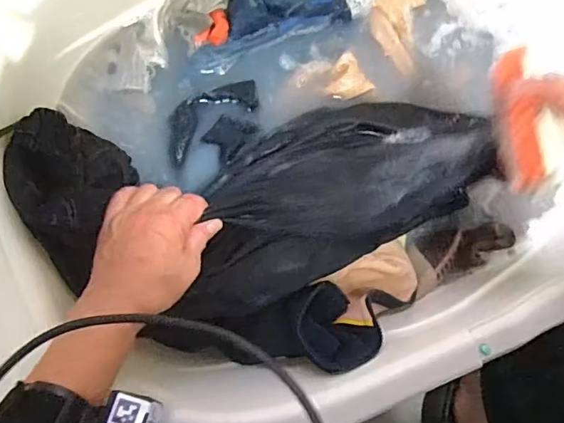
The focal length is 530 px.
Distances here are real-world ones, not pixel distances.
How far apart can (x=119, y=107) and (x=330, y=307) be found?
0.31 meters

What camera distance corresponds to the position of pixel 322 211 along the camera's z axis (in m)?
0.55

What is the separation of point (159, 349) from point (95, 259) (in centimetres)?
14.3

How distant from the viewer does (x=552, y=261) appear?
64.4 cm

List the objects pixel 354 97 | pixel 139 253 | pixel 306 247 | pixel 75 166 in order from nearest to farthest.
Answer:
pixel 139 253 → pixel 75 166 → pixel 306 247 → pixel 354 97

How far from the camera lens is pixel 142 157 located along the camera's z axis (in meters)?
0.56

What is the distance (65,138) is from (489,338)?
43.4cm

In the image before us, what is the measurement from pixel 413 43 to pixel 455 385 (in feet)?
1.41

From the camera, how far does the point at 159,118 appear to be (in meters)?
0.57

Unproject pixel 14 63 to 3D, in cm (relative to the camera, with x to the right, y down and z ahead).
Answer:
(-23.1, -12.9, 44.5)

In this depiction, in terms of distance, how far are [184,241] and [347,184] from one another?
0.639ft

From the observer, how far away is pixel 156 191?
1.528ft

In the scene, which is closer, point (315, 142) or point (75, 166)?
point (75, 166)

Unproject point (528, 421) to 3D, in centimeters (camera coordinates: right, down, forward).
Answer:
(26.9, 23.0, 61.0)

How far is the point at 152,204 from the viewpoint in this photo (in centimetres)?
44.9

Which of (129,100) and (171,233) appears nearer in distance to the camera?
(171,233)

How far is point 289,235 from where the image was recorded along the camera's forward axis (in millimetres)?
533

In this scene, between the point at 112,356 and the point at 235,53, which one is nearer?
the point at 112,356

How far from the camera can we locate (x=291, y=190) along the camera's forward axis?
1.772ft

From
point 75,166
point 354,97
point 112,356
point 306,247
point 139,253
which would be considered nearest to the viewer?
point 112,356

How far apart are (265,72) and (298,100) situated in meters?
0.05

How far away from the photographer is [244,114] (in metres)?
0.59

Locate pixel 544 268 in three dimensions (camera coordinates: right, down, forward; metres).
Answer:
(0.301, 0.065, 0.643)
